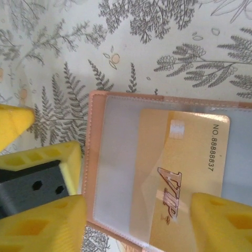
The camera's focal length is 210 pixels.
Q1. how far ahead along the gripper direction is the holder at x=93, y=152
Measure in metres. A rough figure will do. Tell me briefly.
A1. Approximately 0.07 metres.

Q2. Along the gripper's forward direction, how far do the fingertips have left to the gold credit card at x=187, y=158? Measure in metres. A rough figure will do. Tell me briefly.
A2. Roughly 0.03 metres.

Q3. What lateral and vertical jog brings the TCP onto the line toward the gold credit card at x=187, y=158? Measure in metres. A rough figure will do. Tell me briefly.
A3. 0.03 metres right and 0.00 metres up in the gripper frame.

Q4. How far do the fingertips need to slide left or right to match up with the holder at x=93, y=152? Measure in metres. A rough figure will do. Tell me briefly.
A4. Should be 0.03 metres left.

